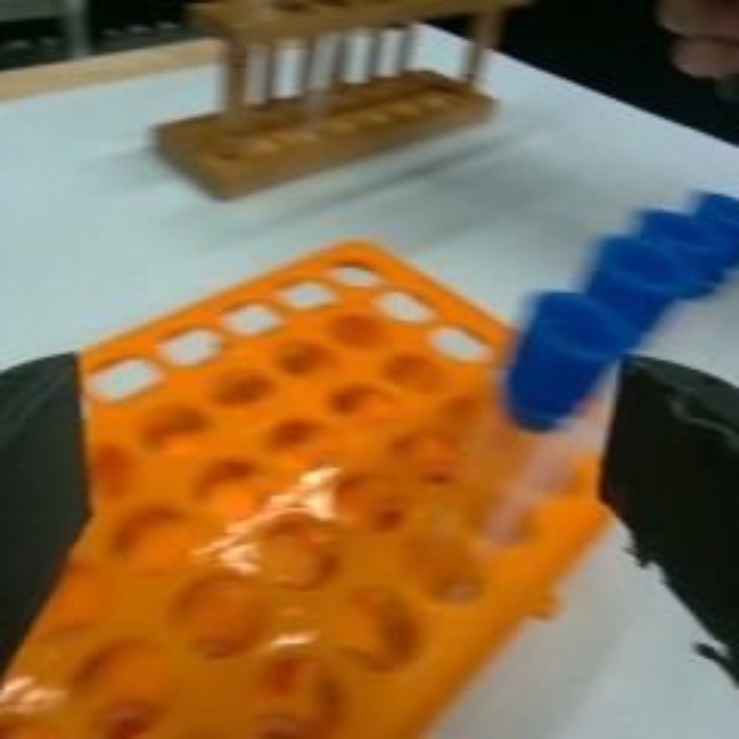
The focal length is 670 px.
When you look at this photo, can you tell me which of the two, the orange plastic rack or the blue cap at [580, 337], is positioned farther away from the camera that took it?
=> orange plastic rack
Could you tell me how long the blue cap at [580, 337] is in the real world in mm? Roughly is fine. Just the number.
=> 21
